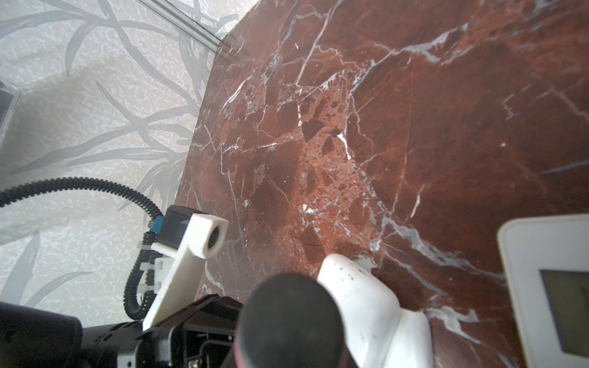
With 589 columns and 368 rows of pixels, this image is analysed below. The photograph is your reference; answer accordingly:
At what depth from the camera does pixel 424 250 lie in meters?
0.118

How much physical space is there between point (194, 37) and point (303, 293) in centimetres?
75.1

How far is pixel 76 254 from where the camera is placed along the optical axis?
0.519 meters

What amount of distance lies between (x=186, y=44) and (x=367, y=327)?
75.1cm

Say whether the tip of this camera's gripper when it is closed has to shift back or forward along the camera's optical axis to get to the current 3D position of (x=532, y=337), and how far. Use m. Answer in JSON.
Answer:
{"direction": "back", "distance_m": 0.020}

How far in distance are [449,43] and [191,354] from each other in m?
0.255

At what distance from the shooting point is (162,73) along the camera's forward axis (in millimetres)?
578

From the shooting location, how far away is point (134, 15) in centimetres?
52.7

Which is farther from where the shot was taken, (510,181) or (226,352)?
(510,181)

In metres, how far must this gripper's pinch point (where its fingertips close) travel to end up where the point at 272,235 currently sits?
0.128

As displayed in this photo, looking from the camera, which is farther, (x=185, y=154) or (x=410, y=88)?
(x=185, y=154)

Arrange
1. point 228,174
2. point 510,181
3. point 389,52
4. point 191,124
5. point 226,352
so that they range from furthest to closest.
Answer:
point 191,124, point 228,174, point 389,52, point 510,181, point 226,352

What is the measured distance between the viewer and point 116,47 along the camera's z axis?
0.516 meters

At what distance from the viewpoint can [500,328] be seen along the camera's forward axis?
91 mm

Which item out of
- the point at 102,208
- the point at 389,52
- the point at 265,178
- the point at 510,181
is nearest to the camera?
the point at 510,181

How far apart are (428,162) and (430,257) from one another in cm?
5.2

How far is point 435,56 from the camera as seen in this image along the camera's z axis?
137mm

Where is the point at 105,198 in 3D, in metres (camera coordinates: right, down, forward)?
(-0.472, 0.032, 0.540)

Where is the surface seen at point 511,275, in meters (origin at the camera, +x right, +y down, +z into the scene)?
(0.089, 0.033, 0.081)

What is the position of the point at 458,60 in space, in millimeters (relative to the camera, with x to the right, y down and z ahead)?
(105, -72, 127)

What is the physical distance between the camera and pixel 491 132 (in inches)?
4.25

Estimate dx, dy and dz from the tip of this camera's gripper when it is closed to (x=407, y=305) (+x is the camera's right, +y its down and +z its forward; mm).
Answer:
(70, 14, 25)

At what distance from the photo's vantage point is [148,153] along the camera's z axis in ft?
1.915

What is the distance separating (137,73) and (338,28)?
1.868 ft

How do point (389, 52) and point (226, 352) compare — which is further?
point (389, 52)

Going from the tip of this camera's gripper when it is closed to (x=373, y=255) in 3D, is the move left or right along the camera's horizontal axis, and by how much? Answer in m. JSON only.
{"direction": "right", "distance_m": 0.059}

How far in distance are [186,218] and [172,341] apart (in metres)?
0.077
